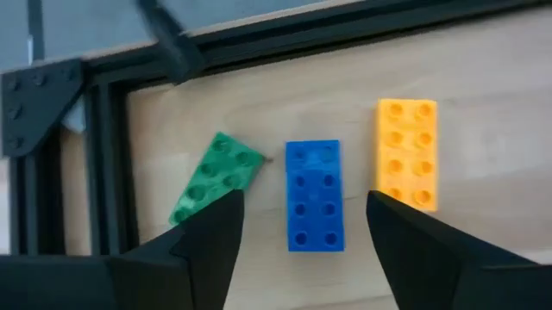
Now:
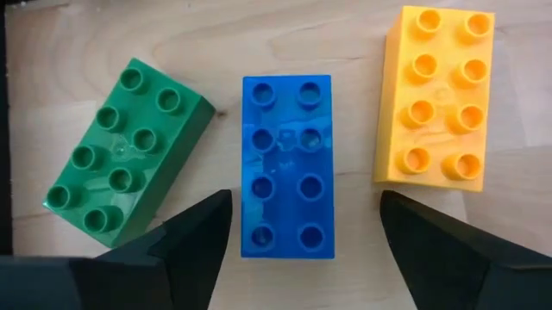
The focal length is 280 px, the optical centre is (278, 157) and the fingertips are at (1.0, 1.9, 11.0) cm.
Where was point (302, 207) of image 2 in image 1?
[324, 220]
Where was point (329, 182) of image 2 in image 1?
[340, 207]
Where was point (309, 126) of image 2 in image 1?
[327, 173]
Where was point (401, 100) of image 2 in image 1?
[383, 159]
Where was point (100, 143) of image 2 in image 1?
[202, 184]
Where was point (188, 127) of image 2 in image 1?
[253, 172]
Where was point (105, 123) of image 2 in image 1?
[205, 172]
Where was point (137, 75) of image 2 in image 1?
[222, 143]
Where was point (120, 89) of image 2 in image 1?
[211, 152]
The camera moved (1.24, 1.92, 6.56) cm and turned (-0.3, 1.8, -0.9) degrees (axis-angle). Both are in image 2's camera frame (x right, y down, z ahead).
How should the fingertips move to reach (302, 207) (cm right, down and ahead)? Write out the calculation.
Match in image 1: (324, 220)
Lens distortion: small
Corrected for the turn = (324, 220) rotated by (0.3, -1.8, 0.9) degrees = (314, 219)
Disparity in x = 314 - 302 = 12 px
Pixels from centre = 314 - 278 = 36 px
Depth = (focal length · move right - pixels from centre · move ahead) / disparity = (280 · 1.24 - 36 · 6.56) / 12 = (347.2 - 236.16) / 12 = 111.04 / 12 = 9.3 cm
Right of the camera = (x - centre x) · depth / focal length = (302 - 278) · 9.3 / 280 = 0.8 cm
Down from the camera = (y - centre y) · depth / focal length = (207 - 157) · 9.3 / 280 = 1.7 cm
Offset = (right, down, depth) - fingertips = (0.8, 1.7, 9.3) - (1.0, 1.9, 11.0) = (-0.2, -0.2, -1.7) cm
Would closing now pinch that exact spot? yes
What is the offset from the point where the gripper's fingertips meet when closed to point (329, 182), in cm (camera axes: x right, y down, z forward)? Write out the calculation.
Match in image 1: (340, 207)
Lens distortion: small
Corrected for the turn = (340, 207) rotated by (0.3, -1.8, 0.9) degrees = (330, 206)
Disparity in y = 206 - 182 = 24 px
Pixels from centre = 206 - 157 = 49 px
Depth = (focal length · move down - pixels from centre · move ahead) / disparity = (280 · 1.92 - 49 · 6.56) / 24 = (537.6 - 321.44) / 24 = 216.16 / 24 = 9.0 cm
Right of the camera = (x - centre x) · depth / focal length = (329 - 278) · 9.0 / 280 = 1.6 cm
Down from the camera = (y - centre y) · depth / focal length = (182 - 157) · 9.0 / 280 = 0.8 cm
Offset = (right, down, depth) - fingertips = (1.6, 0.8, 9.0) - (1.0, 1.9, 11.0) = (0.6, -1.1, -2.0) cm
Would closing now pinch that exact spot? maybe
